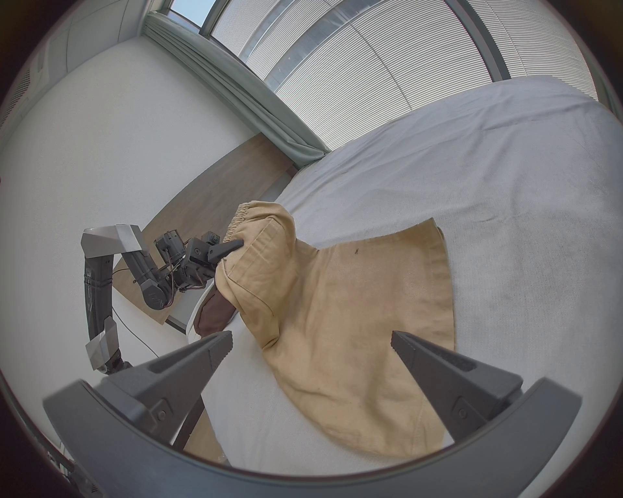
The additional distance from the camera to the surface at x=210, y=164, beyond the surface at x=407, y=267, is 0.759 m.
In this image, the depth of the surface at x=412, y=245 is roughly 0.199 m.
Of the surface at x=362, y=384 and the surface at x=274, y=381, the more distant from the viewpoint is the surface at x=274, y=381.
